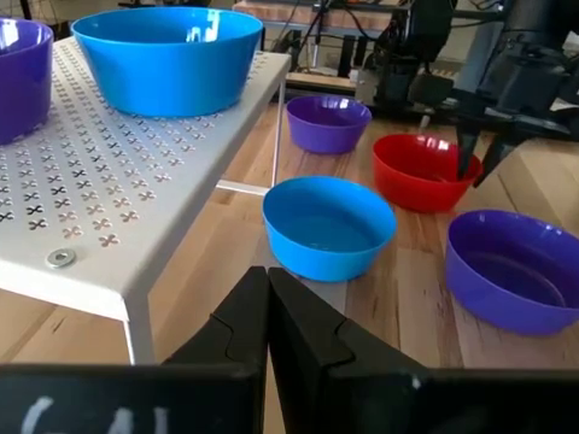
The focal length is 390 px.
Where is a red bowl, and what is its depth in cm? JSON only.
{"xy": [415, 158], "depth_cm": 49.9}
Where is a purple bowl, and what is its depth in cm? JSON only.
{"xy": [328, 109], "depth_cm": 59.6}
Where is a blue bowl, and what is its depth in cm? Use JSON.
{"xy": [332, 222], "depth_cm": 41.0}
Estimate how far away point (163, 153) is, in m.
0.216
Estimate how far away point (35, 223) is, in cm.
16.4
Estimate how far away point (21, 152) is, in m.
0.213
